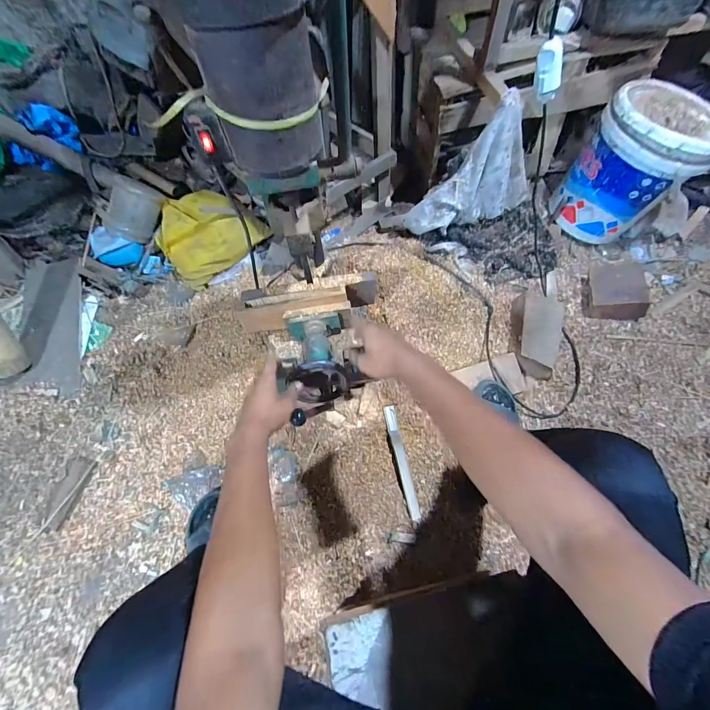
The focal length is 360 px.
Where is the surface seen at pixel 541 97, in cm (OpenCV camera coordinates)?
(33.6, -46.5, 64.5)

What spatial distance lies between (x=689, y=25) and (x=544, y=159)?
1.387ft

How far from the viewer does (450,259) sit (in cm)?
105.7

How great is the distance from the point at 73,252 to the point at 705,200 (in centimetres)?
226.1

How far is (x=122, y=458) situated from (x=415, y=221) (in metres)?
0.99

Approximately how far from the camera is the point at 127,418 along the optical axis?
0.92 m

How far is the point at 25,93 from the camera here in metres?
1.07

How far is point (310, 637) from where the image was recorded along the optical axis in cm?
69.3

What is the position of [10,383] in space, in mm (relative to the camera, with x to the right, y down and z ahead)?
(-908, 74, 944)

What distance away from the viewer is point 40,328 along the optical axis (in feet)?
3.42

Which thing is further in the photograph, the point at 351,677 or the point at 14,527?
the point at 14,527

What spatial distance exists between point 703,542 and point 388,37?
1.30 meters

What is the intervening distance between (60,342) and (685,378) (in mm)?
1715

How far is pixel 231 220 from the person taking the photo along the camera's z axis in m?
1.10

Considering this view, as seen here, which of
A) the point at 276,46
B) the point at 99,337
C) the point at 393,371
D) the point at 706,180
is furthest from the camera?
the point at 706,180

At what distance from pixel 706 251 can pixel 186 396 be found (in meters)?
1.67

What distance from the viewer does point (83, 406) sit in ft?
3.16

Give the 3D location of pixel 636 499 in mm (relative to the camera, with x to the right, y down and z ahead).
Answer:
(257, 132, 326)

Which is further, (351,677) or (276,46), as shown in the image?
(351,677)

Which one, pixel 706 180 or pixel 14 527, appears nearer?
pixel 14 527

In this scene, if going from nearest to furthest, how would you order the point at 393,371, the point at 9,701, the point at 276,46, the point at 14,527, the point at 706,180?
1. the point at 276,46
2. the point at 393,371
3. the point at 9,701
4. the point at 14,527
5. the point at 706,180

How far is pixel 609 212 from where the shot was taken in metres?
1.08

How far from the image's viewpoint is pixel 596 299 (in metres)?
1.03
